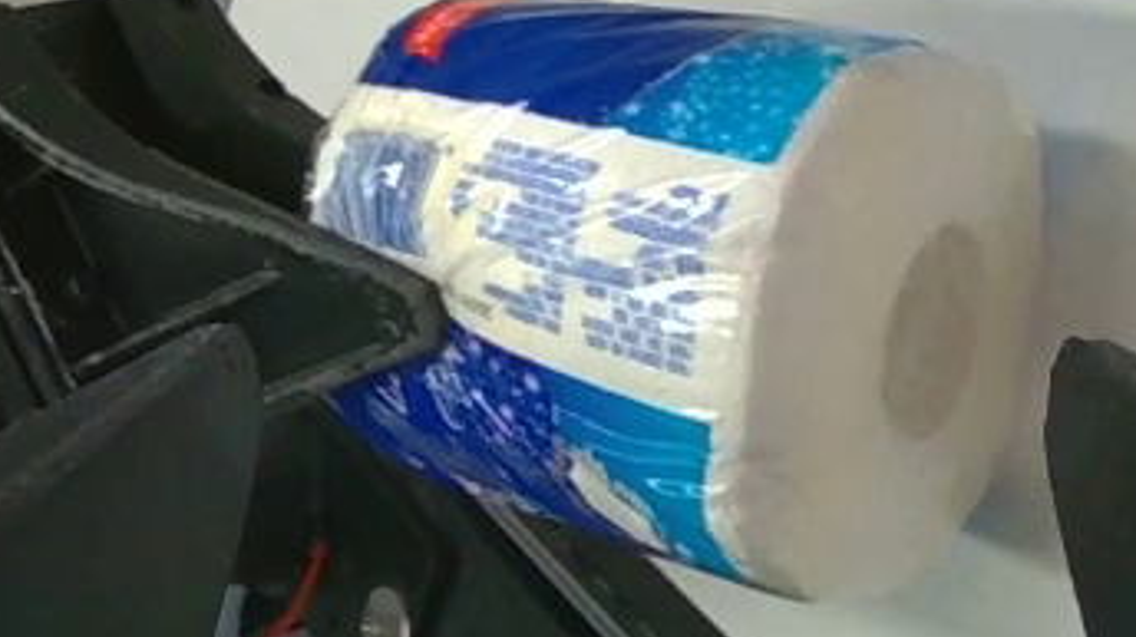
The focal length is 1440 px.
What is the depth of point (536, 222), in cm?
24.9
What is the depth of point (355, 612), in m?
0.494
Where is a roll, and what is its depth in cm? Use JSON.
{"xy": [701, 196], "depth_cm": 23.0}
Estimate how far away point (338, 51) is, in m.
0.599
